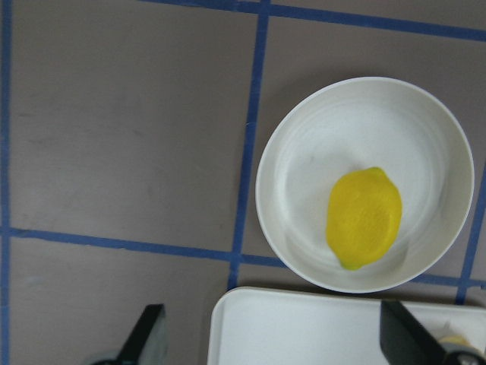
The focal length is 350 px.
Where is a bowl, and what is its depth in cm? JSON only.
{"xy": [360, 123], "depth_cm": 33.4}
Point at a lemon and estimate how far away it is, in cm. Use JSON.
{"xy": [365, 201], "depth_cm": 29.4}
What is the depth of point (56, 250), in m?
0.365
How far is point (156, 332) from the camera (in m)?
0.132
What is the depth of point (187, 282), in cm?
36.9
